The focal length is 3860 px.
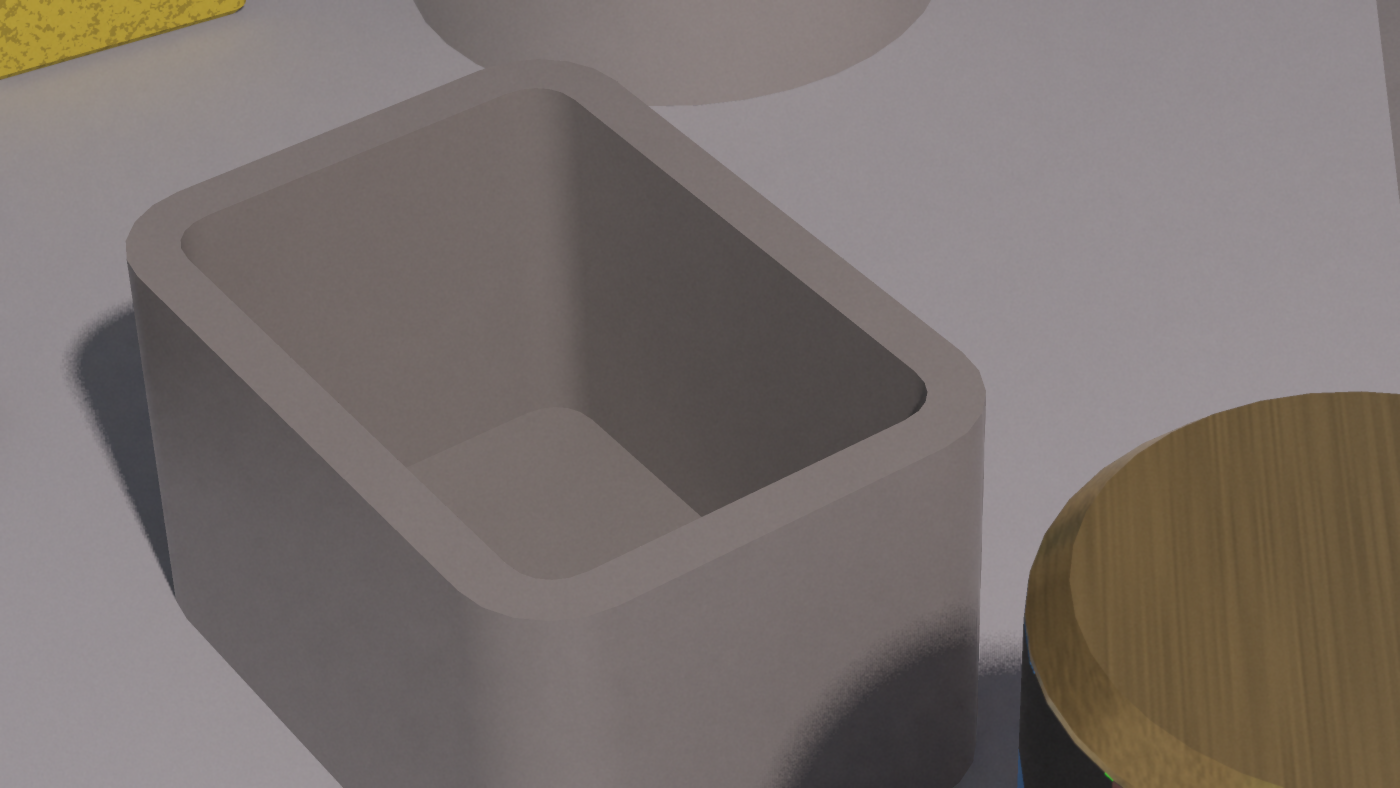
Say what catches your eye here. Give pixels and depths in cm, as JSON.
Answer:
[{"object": "bin", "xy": [569, 440], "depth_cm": 56.4}]

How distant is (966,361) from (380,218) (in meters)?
0.093

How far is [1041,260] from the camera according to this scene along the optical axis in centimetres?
60.1

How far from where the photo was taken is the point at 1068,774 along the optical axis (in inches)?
13.81

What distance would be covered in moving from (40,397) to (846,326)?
147 millimetres

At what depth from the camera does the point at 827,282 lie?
49.8cm

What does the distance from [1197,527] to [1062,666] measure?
0.071ft

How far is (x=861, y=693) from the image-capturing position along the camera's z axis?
487 mm

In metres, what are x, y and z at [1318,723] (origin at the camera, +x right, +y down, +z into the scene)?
(0.055, 0.029, 0.341)

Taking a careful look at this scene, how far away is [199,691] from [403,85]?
0.149m

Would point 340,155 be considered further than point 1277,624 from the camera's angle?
Yes

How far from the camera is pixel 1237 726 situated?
0.341 metres

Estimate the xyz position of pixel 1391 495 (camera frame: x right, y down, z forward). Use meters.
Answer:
(0.065, 0.010, 0.366)

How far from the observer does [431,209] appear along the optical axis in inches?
21.15

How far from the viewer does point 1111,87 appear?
0.638 meters

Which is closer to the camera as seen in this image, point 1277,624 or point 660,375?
point 1277,624

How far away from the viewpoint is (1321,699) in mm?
344

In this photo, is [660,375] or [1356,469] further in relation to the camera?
[660,375]
